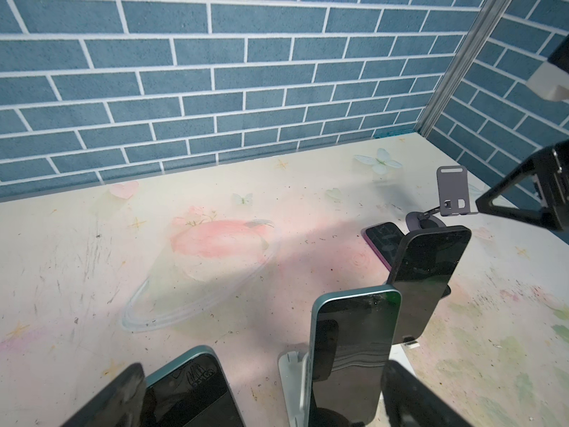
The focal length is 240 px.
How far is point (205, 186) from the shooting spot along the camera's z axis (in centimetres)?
48.7

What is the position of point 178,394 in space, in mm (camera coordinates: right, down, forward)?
(-62, 98, 127)

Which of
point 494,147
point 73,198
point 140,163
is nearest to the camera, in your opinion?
point 73,198

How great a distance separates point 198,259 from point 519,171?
0.38 metres

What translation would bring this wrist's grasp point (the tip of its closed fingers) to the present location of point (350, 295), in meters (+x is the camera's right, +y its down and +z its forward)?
(0.057, -0.002, 0.084)

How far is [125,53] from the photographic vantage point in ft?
1.22

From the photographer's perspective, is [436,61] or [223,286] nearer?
[223,286]

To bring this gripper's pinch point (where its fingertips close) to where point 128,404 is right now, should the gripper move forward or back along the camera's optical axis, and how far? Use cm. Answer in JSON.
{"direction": "back", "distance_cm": 2.0}

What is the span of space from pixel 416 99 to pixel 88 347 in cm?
88.7

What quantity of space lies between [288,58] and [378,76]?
250mm

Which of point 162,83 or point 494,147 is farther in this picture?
point 494,147

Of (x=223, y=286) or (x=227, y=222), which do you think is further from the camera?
(x=227, y=222)

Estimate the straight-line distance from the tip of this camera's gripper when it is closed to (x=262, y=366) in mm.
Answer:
234

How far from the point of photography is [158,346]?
0.923 feet

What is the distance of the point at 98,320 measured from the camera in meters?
0.29

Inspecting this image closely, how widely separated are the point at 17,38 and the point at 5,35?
12mm

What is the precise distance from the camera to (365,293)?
6.96 inches

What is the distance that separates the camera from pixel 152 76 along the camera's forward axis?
407mm

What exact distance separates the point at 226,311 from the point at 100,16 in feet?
1.41

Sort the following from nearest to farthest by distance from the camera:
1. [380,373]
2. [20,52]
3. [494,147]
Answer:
1. [380,373]
2. [20,52]
3. [494,147]

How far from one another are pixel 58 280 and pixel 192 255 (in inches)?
7.53

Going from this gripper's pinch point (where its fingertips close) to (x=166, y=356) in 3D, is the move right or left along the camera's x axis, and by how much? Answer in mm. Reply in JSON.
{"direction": "left", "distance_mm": 139}

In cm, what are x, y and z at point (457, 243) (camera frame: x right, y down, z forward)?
(15.4, 2.6, 23.1)

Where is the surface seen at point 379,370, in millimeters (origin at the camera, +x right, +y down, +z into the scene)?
(83, 130, 210)

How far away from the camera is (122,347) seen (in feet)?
0.90

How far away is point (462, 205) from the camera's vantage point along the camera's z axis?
17.35 inches

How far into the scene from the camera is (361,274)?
404mm
